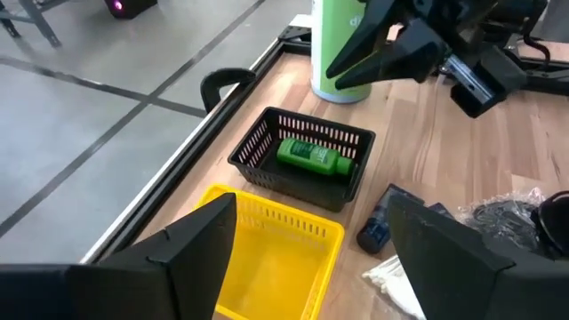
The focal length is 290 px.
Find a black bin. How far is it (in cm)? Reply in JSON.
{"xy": [259, 147], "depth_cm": 39.9}
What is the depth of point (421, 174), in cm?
38.1
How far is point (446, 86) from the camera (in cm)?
49.8
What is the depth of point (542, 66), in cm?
47.6
